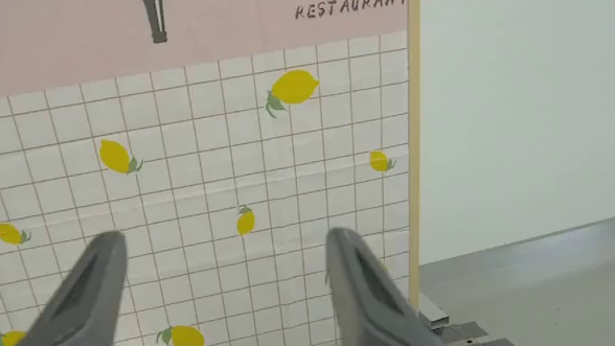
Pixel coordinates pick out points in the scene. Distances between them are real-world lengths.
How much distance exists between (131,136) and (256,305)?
0.372m

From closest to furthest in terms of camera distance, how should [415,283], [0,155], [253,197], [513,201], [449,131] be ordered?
[0,155]
[253,197]
[415,283]
[449,131]
[513,201]

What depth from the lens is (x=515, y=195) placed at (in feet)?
4.041

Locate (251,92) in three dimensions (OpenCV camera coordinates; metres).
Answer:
(-0.085, -0.120, 0.771)

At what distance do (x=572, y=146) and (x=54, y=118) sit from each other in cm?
108.4

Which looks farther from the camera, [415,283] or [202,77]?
[415,283]

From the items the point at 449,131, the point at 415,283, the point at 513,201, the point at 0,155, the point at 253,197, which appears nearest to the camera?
the point at 0,155

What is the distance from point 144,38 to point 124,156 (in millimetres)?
171

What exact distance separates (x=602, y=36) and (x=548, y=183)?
0.319m

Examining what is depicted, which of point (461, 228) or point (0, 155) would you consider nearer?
point (0, 155)

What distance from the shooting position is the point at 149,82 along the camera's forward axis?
28.03 inches

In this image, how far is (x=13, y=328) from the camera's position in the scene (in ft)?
2.440

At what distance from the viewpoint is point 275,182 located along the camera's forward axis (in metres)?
0.827

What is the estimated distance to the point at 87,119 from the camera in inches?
27.35

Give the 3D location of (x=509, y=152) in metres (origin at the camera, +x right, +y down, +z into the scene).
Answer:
(0.420, -0.042, 1.186)

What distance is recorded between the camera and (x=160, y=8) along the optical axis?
69.3cm

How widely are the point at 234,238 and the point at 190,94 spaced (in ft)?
0.810

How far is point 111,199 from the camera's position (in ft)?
2.425

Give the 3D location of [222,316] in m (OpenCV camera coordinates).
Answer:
(-0.148, 0.249, 0.870)

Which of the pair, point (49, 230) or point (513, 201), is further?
point (513, 201)

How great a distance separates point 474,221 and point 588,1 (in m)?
0.487

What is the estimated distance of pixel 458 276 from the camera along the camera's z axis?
1305 millimetres

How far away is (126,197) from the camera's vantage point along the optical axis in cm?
74.7
